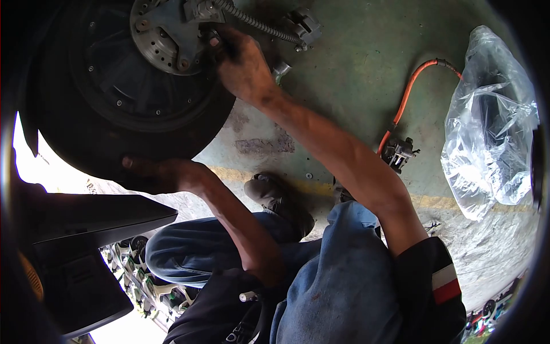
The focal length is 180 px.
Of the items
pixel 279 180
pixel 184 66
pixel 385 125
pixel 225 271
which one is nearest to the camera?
pixel 184 66

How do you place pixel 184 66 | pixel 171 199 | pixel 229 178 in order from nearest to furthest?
1. pixel 184 66
2. pixel 229 178
3. pixel 171 199

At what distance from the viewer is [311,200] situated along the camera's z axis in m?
0.545

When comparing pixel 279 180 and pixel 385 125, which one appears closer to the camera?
pixel 385 125

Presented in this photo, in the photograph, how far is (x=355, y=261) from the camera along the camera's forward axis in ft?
0.496

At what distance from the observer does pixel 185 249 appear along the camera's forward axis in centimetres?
32.8

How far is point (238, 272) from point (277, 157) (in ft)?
1.063

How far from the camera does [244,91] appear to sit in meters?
0.213

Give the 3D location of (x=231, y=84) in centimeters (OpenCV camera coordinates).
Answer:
(-5.8, -11.1, 20.5)

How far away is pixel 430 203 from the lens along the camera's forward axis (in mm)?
394

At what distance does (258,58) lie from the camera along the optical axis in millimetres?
194

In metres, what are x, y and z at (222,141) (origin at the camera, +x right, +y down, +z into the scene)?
(-0.171, -0.095, 0.548)

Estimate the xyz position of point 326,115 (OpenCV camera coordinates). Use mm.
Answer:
(121, -132, 399)

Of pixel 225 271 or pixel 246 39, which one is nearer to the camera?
pixel 246 39

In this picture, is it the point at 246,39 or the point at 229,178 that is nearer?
the point at 246,39

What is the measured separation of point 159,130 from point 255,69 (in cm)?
15.7

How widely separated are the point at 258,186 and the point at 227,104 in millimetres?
258

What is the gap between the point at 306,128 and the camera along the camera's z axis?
0.225m

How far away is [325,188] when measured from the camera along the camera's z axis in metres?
0.507

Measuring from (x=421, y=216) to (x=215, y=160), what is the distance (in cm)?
74.8

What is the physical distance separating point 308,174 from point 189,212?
0.780 meters

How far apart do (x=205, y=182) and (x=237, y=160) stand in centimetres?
33.0

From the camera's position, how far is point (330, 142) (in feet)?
0.741
